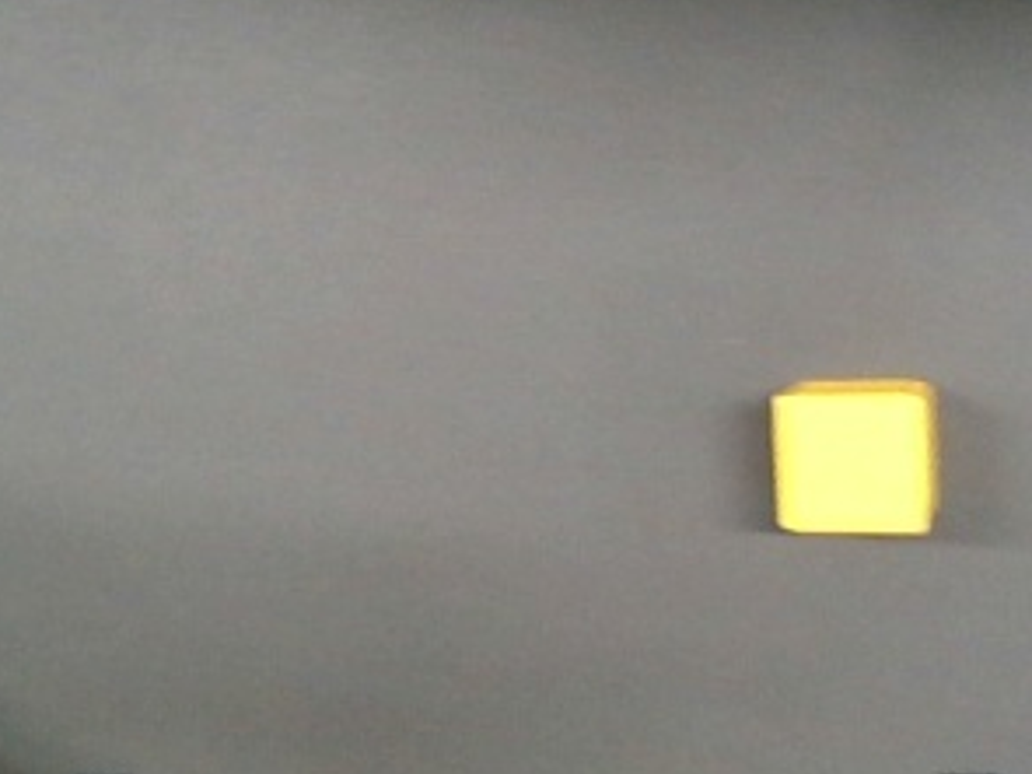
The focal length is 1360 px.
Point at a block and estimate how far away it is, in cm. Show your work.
Pixel: (851, 443)
Endpoints: (774, 457), (935, 457)
Span in the image = 935 - 774 = 161 px
Real span: about 5.6 cm
Depth = focal length * real span / span in the image = 1360 * 5.6 / 161 = 47.3 cm
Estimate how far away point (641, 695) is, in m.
0.55
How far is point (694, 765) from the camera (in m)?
0.55
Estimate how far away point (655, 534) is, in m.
0.55
